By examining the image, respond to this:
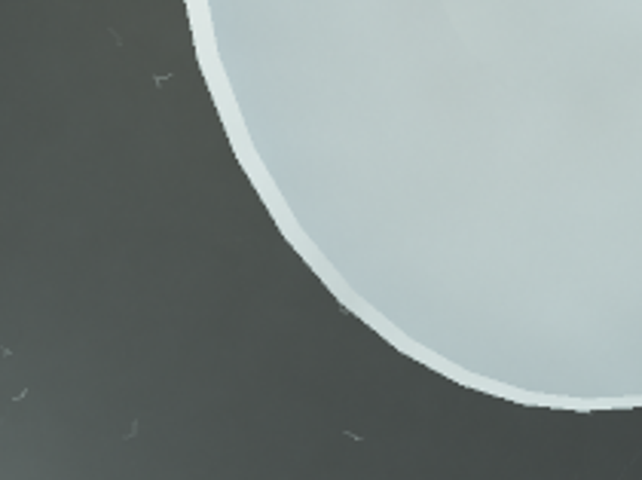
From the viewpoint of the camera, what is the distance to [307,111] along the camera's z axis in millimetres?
127

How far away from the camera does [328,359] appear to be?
0.589 ft

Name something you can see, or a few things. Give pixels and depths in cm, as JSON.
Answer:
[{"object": "bowl", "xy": [570, 47], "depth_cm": 15.4}]

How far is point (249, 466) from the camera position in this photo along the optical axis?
0.190 meters

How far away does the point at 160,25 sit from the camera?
14.0cm

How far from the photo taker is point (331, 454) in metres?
0.193

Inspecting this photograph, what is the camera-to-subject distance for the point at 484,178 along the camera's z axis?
156 mm
